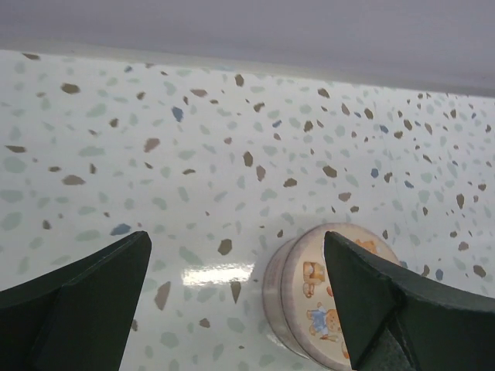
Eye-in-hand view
Tell me which way, left or right, the TCP should go for the lid seen at 308,303.
1. right 2. left
Answer: 1
How far is it, along the gripper's heading, from the fingertips to the lid seen at 308,303, in cm?
Answer: 1.8 centimetres
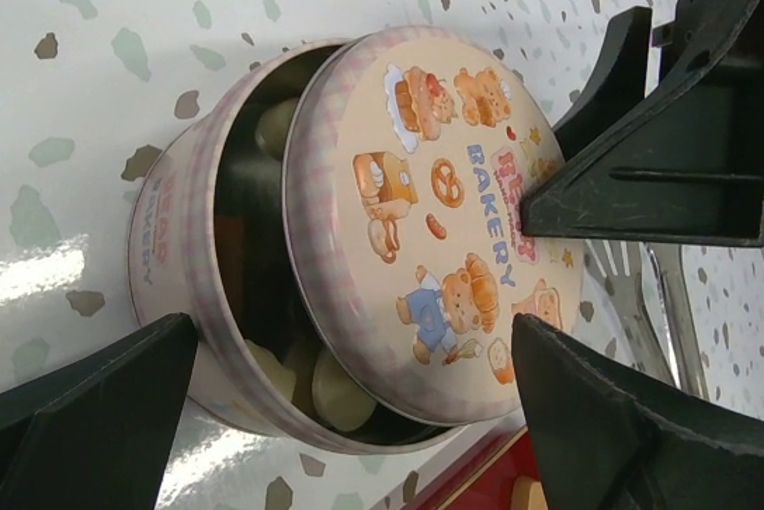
Tell me which way, left or right, the TCP should go for the lid seen at 420,139.
1. right 2. left
Answer: 1
How far is it, along the gripper's heading, from the fingertips to the lid seen at 420,139?
1. 7.3 centimetres 2. 3.7 centimetres 3. 5.2 centimetres
Answer: 3
